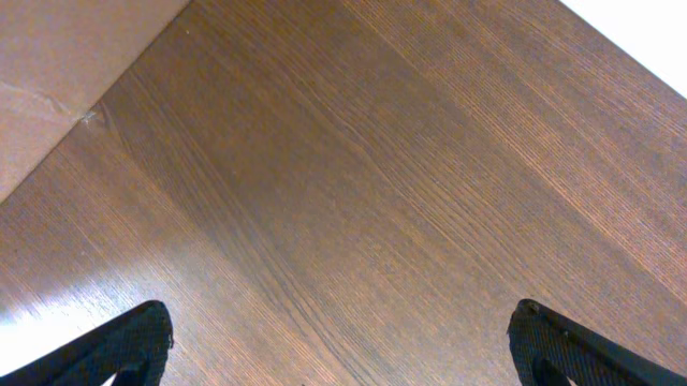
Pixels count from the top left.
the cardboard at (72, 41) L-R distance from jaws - Left 26cm.
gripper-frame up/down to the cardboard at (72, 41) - Up 6cm.
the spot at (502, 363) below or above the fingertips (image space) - Below.
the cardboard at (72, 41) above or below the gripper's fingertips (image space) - Above.
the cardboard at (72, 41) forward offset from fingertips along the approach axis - 29cm.
